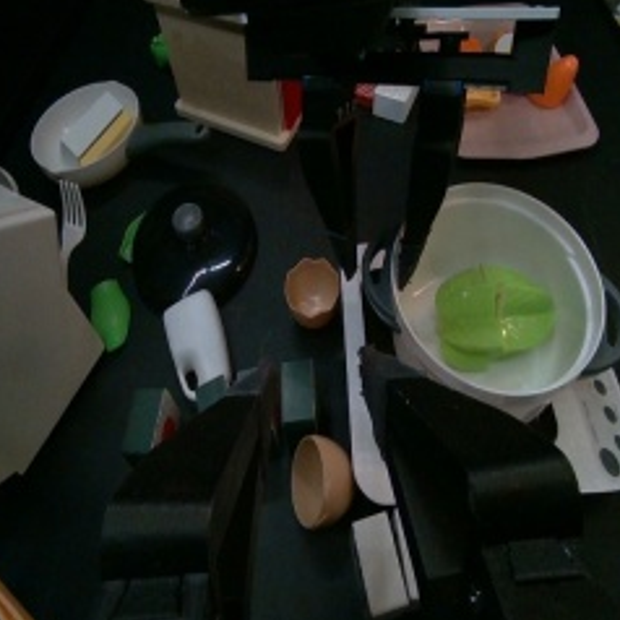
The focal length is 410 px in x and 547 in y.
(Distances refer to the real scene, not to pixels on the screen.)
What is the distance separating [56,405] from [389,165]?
13.02 inches

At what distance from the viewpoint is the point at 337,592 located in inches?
9.77

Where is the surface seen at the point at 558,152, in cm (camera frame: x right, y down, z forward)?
(23.8, -11.3, 38.8)

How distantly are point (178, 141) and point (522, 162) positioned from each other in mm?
341

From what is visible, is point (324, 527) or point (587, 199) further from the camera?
point (587, 199)

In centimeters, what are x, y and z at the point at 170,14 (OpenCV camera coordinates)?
(-13.5, -21.5, 38.8)

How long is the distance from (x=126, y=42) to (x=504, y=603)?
64.6cm

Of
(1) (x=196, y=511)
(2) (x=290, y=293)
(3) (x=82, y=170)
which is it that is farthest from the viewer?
(3) (x=82, y=170)

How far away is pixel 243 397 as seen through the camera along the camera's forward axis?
0.113m

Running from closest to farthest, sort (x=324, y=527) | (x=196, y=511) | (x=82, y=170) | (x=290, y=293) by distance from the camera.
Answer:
(x=196, y=511)
(x=324, y=527)
(x=290, y=293)
(x=82, y=170)

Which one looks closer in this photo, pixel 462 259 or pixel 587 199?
pixel 462 259

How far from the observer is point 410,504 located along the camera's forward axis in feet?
0.368

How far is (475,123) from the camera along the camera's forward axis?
0.421 m

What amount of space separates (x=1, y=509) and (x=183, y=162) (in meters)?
0.283

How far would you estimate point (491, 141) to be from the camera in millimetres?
407

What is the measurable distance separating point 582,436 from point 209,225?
31.6 cm

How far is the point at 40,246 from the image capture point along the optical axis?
0.256 metres

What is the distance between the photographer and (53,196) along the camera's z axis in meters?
0.430

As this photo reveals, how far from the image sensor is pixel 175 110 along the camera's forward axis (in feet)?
1.553

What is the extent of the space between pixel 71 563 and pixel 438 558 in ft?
0.876

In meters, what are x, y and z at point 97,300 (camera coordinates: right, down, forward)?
(-0.186, -0.006, 0.350)

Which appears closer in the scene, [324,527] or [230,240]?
[324,527]

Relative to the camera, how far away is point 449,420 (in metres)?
0.092
